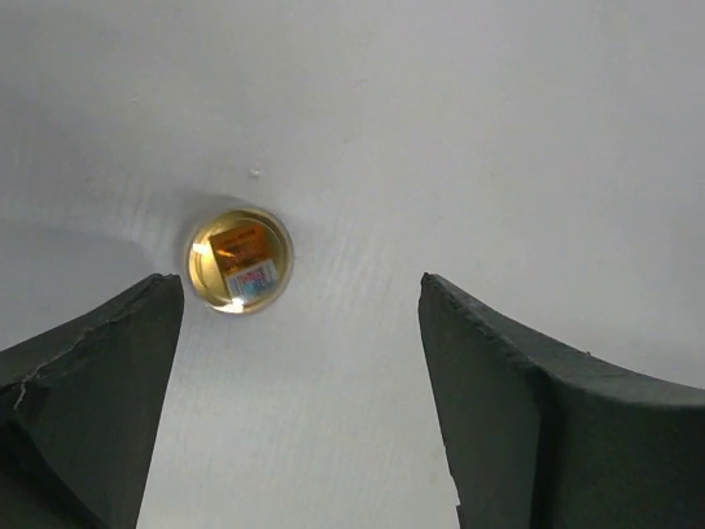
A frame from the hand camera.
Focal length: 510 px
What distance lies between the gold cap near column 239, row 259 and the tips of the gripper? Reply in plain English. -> Measured at the fingertips, my distance to the gold cap near column 239, row 259 is 3.3cm.
